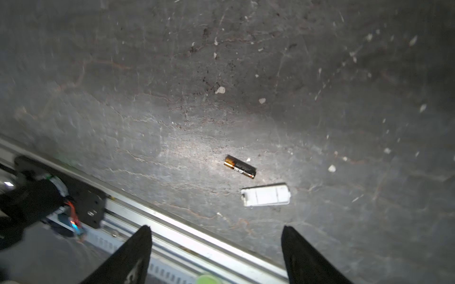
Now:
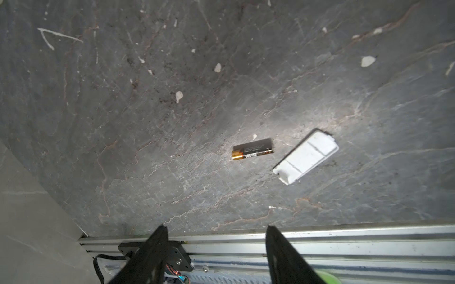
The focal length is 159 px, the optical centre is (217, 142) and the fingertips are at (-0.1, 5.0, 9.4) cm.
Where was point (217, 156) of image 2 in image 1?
[211, 151]
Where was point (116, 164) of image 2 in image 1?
[106, 84]
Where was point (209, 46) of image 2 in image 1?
[268, 84]
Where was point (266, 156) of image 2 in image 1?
[245, 178]
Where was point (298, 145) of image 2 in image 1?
[269, 185]
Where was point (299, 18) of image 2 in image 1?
[321, 119]
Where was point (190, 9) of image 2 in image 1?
[276, 54]
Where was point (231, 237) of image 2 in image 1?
[165, 218]
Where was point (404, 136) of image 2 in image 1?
[319, 218]
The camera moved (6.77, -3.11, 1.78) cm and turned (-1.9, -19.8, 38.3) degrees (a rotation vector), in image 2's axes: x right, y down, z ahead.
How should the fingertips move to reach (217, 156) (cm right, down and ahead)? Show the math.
Match in image 1: (211, 151)
Lens distortion: small
With the camera's turn undone = (211, 151) rotated by (1.9, 19.8, -38.3) degrees = (269, 130)
Parallax in x = 269 - 217 = 52 px
Pixels from centre = 269 - 217 = 52 px
Depth = (focal length * move right - pixels from centre * move ahead) / parallax = (159 * 6.77 - 52 * 1.78) / 52 = (1076.43 - 92.56) / 52 = 983.87 / 52 = 18.9 cm
Right of the camera ~ -0.1 cm
Down from the camera ~ 1.5 cm
Offset = (right, down, depth) - fingertips = (-0.1, 1.5, 18.9) - (-0.1, 5.0, 9.4) = (0.0, -3.5, 9.5) cm
Between the fingers? no
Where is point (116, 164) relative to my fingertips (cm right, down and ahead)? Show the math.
Match in image 1: (106, 84)
Lens distortion: small
With the camera's turn undone = (106, 84) rotated by (1.9, 19.8, -38.3) degrees = (160, 141)
Parallax in x = 160 - 116 = 44 px
Pixels from centre = 160 - 217 = -57 px
Depth = (focal length * move right - pixels from centre * move ahead) / parallax = (159 * 6.77 - (-57) * 1.78) / 44 = (1076.43 - (-101.46)) / 44 = 1177.89 / 44 = 26.8 cm
Right of the camera ~ -16.9 cm
Down from the camera ~ 3.5 cm
Offset = (right, down, depth) - fingertips = (-16.9, 3.5, 26.8) - (-0.1, 5.0, 9.4) = (-16.8, -1.5, 17.4) cm
Between the fingers? no
